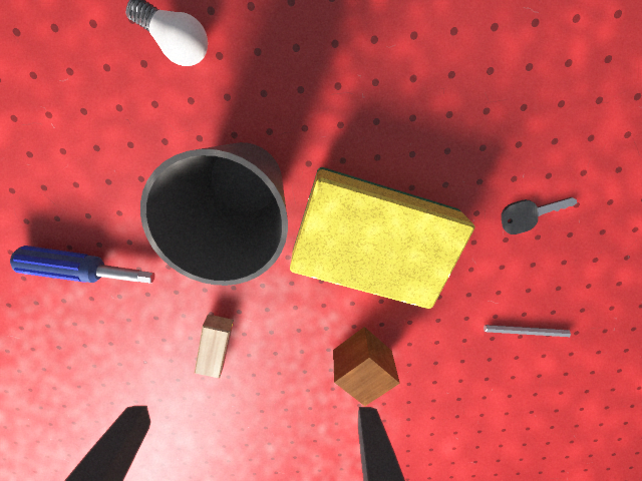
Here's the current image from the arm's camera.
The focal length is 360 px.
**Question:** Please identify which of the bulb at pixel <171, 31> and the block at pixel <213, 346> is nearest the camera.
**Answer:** the bulb

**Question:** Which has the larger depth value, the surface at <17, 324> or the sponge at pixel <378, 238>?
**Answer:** the surface at <17, 324>

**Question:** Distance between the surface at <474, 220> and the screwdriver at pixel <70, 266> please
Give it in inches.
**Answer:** 11.9 inches

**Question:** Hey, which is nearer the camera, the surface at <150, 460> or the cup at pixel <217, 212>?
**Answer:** the cup at pixel <217, 212>

